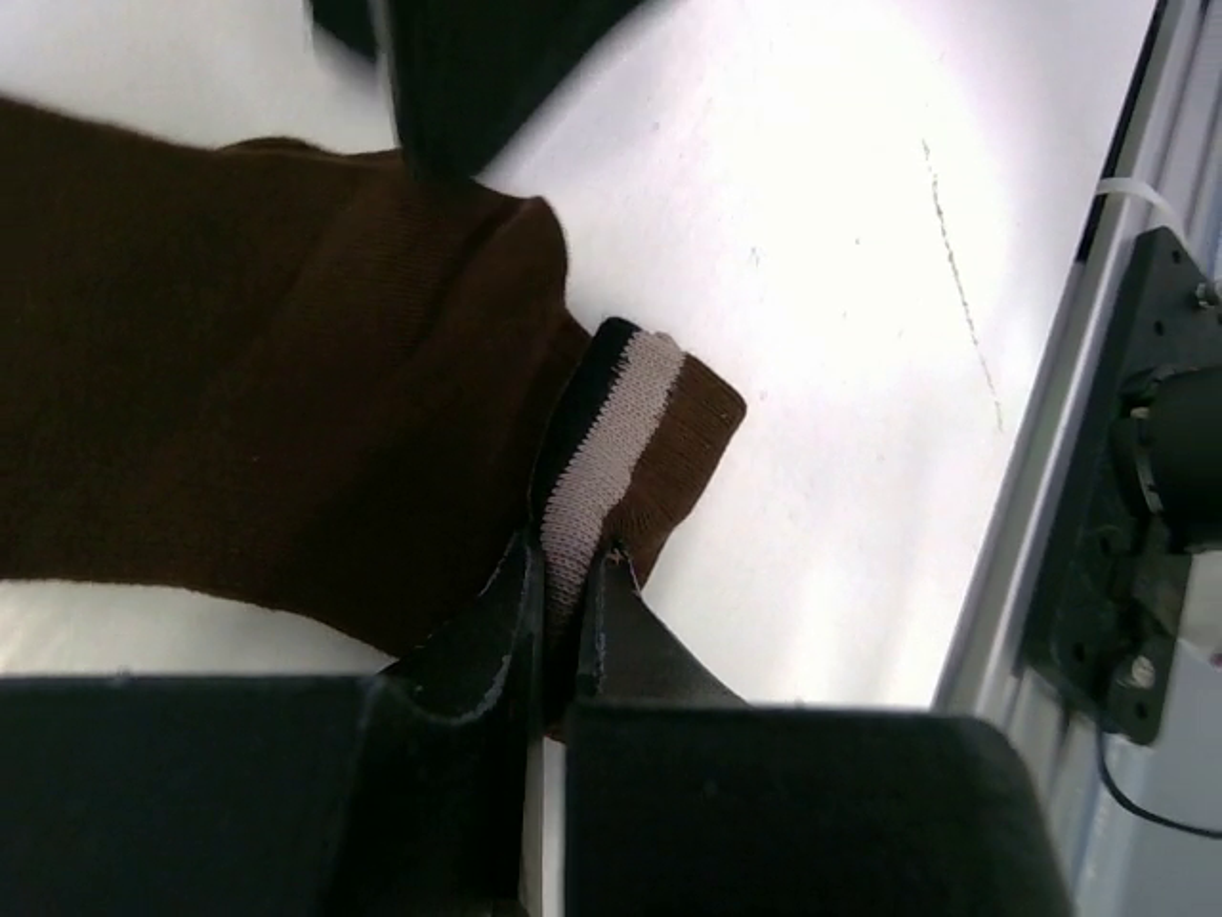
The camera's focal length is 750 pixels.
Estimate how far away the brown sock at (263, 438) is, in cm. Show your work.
Physical span ≈ 8.5 cm
Edge pixels: (241, 599), (305, 145)
Span in the image = √((305 − 241)² + (599 − 145)²) = 458 px
Distance from the camera = focal length × physical span / span in the image = 750 × 8.5 / 458 = 13.9 cm
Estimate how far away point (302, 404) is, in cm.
13.5
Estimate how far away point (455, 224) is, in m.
0.149
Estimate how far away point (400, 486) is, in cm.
14.1
